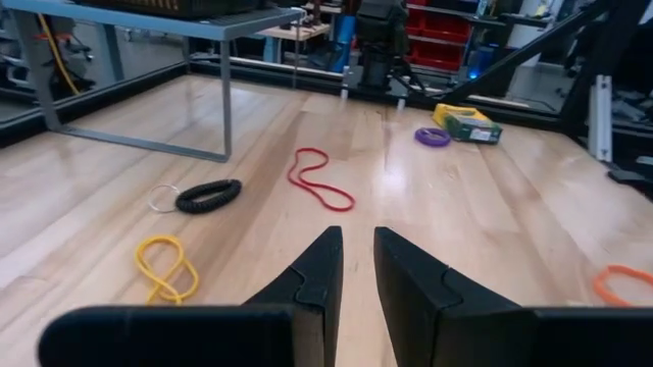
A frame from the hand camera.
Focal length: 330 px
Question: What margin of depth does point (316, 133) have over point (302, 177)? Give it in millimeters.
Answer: 110 millimeters

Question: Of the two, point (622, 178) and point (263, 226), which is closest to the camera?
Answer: point (263, 226)

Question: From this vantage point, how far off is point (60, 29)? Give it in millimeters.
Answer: 2314 millimeters

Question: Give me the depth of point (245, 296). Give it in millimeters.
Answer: 215 millimeters

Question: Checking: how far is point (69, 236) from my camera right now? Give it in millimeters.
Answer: 240 millimeters

